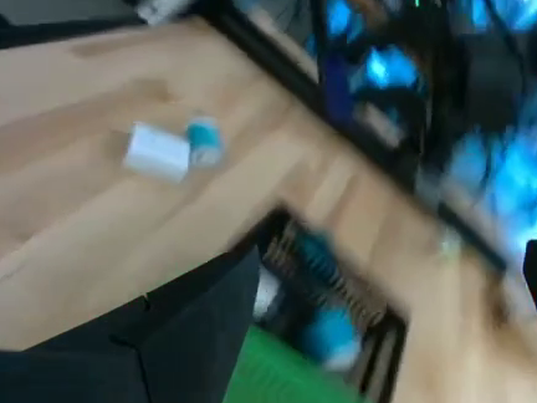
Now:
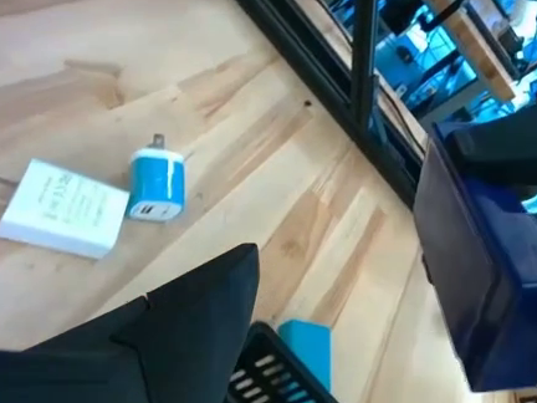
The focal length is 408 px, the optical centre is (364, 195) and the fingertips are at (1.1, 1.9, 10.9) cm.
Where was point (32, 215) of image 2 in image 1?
[147, 147]
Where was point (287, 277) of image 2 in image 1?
[296, 205]
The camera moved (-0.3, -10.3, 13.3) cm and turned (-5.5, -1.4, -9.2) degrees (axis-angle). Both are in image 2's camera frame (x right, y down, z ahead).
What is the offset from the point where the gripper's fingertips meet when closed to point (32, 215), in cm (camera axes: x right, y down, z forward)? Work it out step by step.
In image 1: (147, 147)
Lens distortion: small
Corrected for the turn = (147, 147) rotated by (5.5, 1.4, 9.2) degrees = (169, 74)
Parallax in y = 74 - 215 = -141 px
Pixels from centre = 74 - 195 = -121 px
Depth = (focal length × move down - pixels from centre × move ahead) / parallax = (408 × (-10.3) - (-121) × 13.3) / (-141) = (-4202.4 - (-1609.3)) / (-141) = -2593.1 / (-141) = 18.4 cm
Right of the camera ≈ -15.2 cm
Down from the camera ≈ 0.9 cm
Offset = (right, down, depth) - fingertips = (-15.2, 0.9, 18.4) - (1.1, 1.9, 10.9) = (-16.3, -1.0, 7.5) cm
Would closing now pinch that exact spot? no
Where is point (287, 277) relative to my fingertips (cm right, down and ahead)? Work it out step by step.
In image 1: (296, 205)
Lens distortion: small
Corrected for the turn = (296, 205) rotated by (5.5, 1.4, 9.2) degrees = (308, 156)
Parallax in y = 156 - 277 = -121 px
Pixels from centre = 156 - 195 = -39 px
Depth = (focal length × move down - pixels from centre × move ahead) / parallax = (408 × (-10.3) - (-39) × 13.3) / (-121) = (-4202.4 - (-518.7)) / (-121) = -3683.7 / (-121) = 30.4 cm
Right of the camera = (x - centre x) × depth / focal length = (287 - 364) × 30.4 / 408 = -5.7 cm
Down from the camera = (y - centre y) × depth / focal length = (277 - 195) × 30.4 / 408 = 6.1 cm
Offset = (right, down, depth) - fingertips = (-5.7, 6.1, 30.4) - (1.1, 1.9, 10.9) = (-6.8, 4.2, 19.5) cm
Would closing now pinch that exact spot? no
